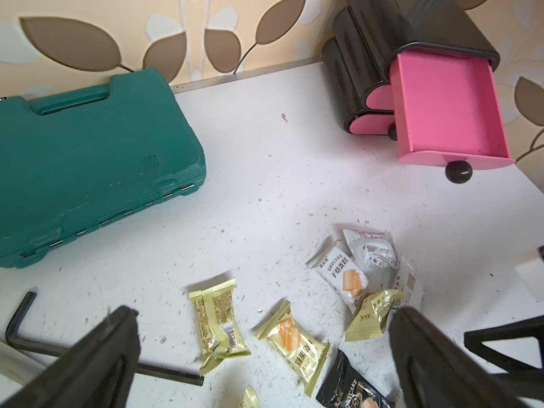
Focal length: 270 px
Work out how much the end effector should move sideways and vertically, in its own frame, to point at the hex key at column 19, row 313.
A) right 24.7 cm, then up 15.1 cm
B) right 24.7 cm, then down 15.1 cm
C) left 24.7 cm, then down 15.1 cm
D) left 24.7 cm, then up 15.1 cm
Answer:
C
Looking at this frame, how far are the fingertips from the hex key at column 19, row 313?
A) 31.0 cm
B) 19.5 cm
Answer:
A
